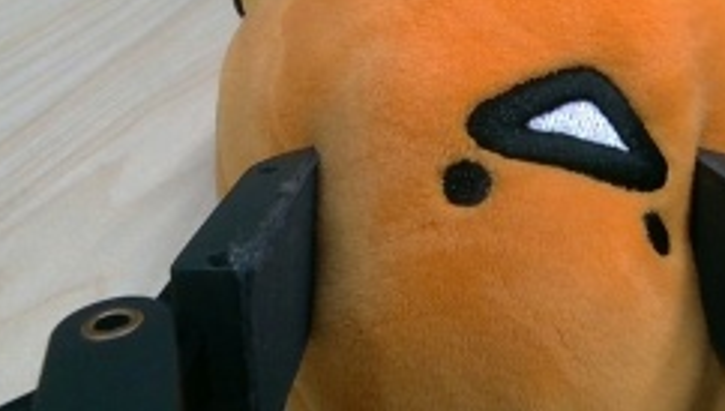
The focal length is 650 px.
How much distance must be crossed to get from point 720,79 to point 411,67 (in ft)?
0.144

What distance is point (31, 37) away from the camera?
0.218 meters

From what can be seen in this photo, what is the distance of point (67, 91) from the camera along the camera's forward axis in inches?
7.99

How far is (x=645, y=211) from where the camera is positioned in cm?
8.0

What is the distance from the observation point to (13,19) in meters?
0.224

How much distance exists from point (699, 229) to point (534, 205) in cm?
2.5

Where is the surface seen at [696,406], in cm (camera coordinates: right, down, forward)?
(4.3, 2.6, 8.1)

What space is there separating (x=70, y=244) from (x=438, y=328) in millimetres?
119

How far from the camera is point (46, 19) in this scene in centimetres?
22.4

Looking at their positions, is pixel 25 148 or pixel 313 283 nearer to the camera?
pixel 313 283

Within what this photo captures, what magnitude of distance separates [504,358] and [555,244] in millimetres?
15

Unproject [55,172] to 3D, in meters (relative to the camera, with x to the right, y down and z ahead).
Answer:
(-0.081, -0.009, 0.183)

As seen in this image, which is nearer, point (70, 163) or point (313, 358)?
point (313, 358)

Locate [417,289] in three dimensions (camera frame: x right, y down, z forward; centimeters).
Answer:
(0.7, 1.0, 8.2)

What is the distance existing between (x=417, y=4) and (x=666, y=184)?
0.040 metres

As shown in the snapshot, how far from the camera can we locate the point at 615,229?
0.258 ft

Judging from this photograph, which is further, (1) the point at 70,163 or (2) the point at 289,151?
(1) the point at 70,163

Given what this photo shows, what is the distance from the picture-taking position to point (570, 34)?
3.17 inches

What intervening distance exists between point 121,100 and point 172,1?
0.166 feet

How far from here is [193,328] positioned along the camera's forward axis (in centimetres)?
6.9

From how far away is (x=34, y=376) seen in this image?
0.489ft
